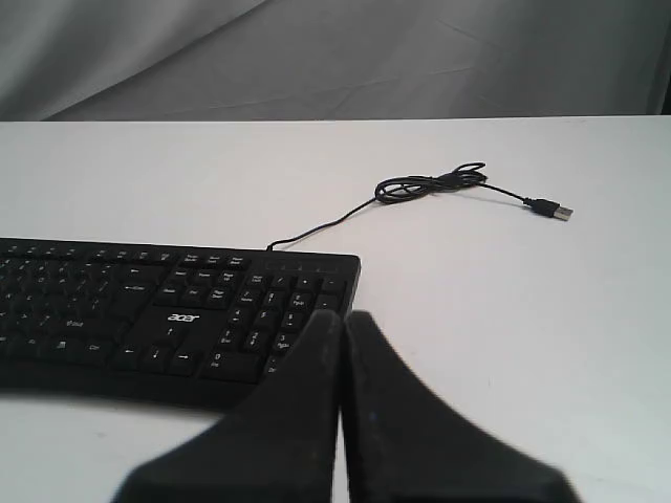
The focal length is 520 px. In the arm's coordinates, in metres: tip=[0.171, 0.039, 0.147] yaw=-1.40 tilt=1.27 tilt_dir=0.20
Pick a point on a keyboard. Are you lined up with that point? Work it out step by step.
Keyboard: pixel (156, 314)
Spot straight below the gripper: below the picture
Error right in the picture ≈ -0.143 m
Error up in the picture ≈ 0.184 m
Picture right, in the arm's axes = (cos(yaw), sin(yaw)) = (cos(-1.40), sin(-1.40)) = (0.170, -0.985)
Picture up, in the arm's axes = (-sin(yaw), cos(yaw)) = (0.985, 0.170)
Move = error right · picture right + error up · picture up = -0.143 · (0.170, -0.985) + 0.184 · (0.985, 0.170) = (0.157, 0.172) m
New position = tip + move = (0.171, 0.039) + (0.157, 0.172) = (0.328, 0.211) m
Length of the move = √(0.157² + 0.172²) = 0.233 m
Lined up (within 0.02 m)? 0.233 ≥ 0.02, so no
